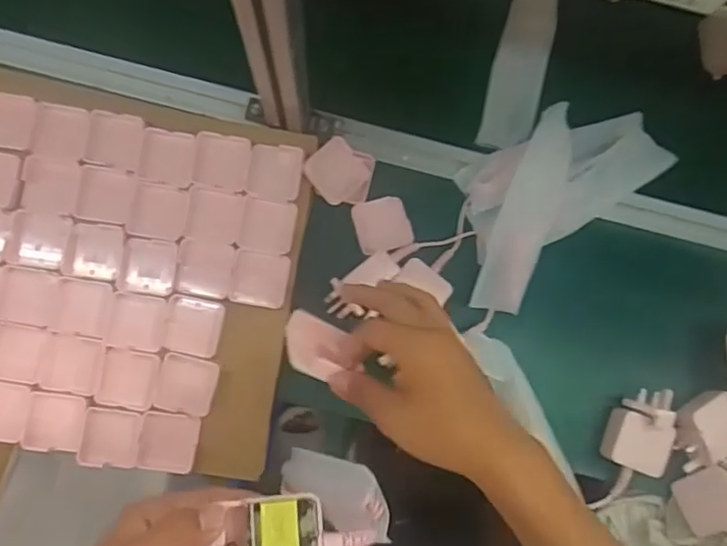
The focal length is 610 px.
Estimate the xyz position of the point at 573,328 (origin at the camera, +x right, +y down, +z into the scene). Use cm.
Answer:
(24.7, 6.5, 72.3)

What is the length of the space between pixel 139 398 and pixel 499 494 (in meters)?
0.42

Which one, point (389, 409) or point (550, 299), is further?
point (550, 299)

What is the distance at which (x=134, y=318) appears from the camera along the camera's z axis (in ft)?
2.19

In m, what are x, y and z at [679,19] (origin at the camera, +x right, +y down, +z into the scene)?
(0.398, -0.320, 0.775)

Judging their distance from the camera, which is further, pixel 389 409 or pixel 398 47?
pixel 398 47

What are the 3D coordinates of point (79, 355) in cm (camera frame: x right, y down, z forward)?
(-30.7, 9.0, 65.7)

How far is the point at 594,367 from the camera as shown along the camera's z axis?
713mm

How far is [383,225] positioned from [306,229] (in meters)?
0.09

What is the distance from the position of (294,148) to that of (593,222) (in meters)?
0.36

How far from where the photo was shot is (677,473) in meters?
0.69

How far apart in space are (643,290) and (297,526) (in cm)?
51.9

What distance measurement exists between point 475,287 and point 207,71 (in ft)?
1.96

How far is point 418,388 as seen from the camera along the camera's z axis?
417 mm

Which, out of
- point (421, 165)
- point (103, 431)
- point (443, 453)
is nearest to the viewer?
point (443, 453)

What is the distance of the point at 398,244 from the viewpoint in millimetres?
705

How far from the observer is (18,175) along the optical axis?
674 millimetres

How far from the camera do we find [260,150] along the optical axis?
68.5cm

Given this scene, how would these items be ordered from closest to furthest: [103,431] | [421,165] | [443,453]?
[443,453] → [103,431] → [421,165]

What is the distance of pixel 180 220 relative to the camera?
0.68 m

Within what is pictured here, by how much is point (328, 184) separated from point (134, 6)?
492 mm

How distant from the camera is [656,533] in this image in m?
0.70

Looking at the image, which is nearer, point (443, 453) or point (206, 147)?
point (443, 453)
